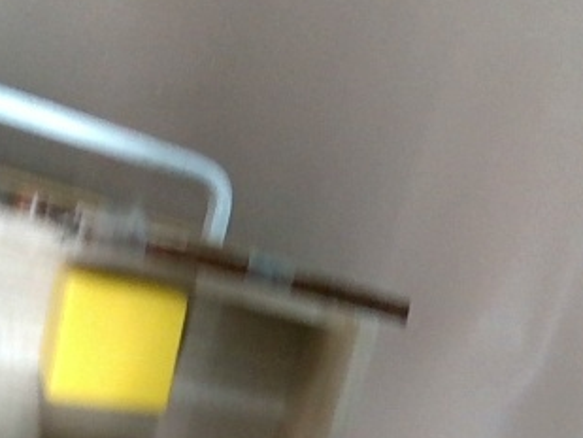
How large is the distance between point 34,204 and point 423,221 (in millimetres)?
331

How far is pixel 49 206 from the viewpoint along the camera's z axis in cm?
26.0

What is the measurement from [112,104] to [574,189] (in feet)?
1.17

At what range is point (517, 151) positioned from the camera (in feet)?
1.84

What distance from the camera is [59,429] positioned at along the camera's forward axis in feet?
1.00

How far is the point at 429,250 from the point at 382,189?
0.06 m

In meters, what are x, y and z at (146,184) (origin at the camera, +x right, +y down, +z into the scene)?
(-0.090, -0.021, 0.455)

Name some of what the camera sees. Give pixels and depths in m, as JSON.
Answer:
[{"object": "handle", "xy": [23, 125], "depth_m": 0.426}, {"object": "block", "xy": [117, 338], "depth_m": 0.286}]

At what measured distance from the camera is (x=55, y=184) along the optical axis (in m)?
0.43

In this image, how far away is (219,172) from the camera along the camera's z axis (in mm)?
472

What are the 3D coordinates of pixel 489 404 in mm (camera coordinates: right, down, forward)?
(154, 145, 566)

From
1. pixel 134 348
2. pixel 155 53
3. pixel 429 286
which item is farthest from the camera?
pixel 429 286

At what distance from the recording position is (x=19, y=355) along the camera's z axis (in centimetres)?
30.1

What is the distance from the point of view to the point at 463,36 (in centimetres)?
53.5

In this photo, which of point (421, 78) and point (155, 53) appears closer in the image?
point (155, 53)

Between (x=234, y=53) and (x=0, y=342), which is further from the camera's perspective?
(x=234, y=53)

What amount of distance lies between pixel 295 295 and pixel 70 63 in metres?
0.23

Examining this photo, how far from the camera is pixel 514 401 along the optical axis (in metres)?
0.57
